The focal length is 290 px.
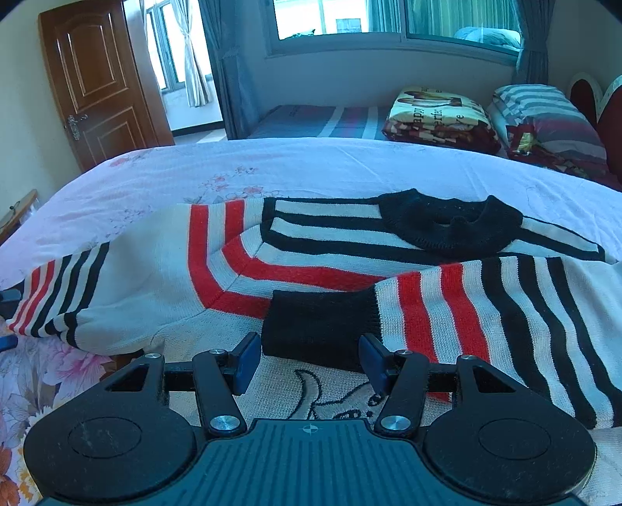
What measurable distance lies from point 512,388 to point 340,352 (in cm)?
11.8

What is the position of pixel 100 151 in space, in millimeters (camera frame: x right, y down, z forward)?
(-1559, -871, 1627)

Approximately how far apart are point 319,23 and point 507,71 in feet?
4.231

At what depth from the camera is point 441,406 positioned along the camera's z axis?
0.132 metres

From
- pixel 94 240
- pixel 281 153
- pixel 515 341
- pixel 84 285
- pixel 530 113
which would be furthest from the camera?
pixel 530 113

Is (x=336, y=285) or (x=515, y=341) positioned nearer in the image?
(x=515, y=341)

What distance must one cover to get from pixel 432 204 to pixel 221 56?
5.994 feet

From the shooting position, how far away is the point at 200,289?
8.79 inches

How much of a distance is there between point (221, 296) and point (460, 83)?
186.5 centimetres

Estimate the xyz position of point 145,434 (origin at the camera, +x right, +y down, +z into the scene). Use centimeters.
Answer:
(-3.5, 3.5, 4.7)

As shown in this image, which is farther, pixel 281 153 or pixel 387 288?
pixel 281 153

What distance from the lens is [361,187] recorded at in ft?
1.121

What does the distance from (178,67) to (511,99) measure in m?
3.931

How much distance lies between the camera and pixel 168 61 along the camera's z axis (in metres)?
2.888

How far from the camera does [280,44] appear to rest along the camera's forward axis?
4.805 ft

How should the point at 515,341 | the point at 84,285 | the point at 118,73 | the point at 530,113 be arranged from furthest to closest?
the point at 118,73 > the point at 530,113 > the point at 84,285 > the point at 515,341

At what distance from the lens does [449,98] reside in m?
1.177

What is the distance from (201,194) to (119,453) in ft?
1.255

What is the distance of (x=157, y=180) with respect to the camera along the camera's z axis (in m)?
0.440

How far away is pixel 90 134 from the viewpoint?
149.4cm

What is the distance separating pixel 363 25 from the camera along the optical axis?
1417mm

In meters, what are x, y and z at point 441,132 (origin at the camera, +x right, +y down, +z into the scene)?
(0.544, -0.558, 1.015)
